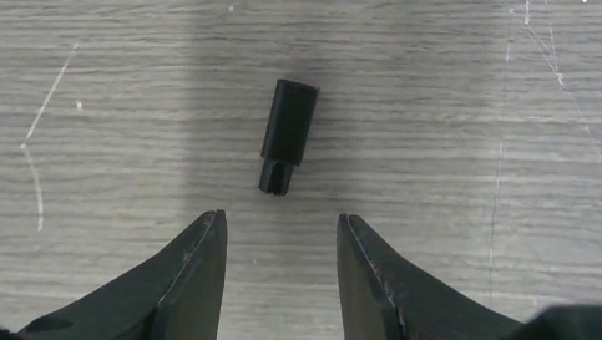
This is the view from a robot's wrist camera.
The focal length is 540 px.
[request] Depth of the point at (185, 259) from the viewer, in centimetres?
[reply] 10.5 cm
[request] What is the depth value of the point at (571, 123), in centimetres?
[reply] 15.8 cm
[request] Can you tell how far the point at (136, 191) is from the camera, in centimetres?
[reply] 17.0 cm
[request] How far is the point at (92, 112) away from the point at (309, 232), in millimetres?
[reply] 77 mm
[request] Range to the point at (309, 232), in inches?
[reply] 6.7 in
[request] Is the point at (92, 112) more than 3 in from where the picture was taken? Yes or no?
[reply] yes
